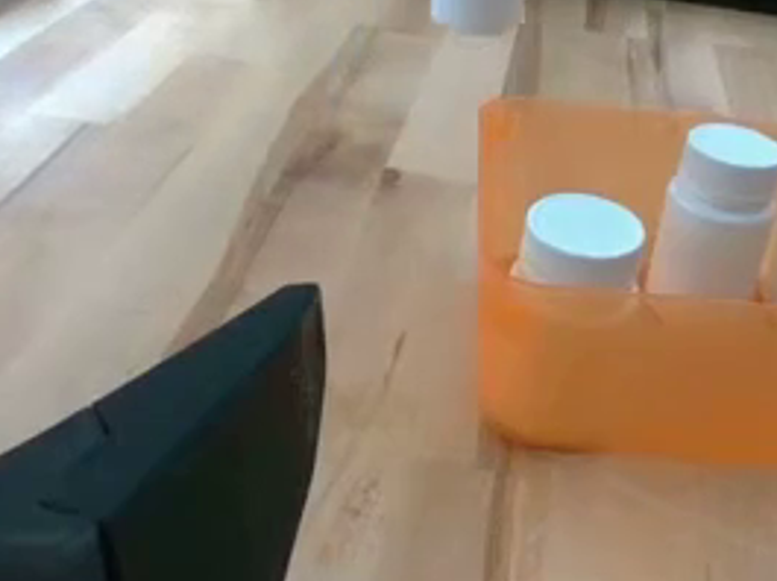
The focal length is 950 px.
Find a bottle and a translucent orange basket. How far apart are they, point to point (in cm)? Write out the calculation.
Bottle: at (722, 192), depth: about 33.5 cm
Translucent orange basket: at (617, 374), depth: about 28.5 cm
Difference across the image: about 6.9 cm
Depth difference = 33.5 - 28.5 = 5.0 cm
Distance = sqrt(difference across the image^2 + depth difference^2) = sqrt(6.9^2 + 5.0^2) = 8.5 cm
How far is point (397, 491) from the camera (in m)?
0.274
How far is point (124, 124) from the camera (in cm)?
44.1
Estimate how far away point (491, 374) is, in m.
0.295
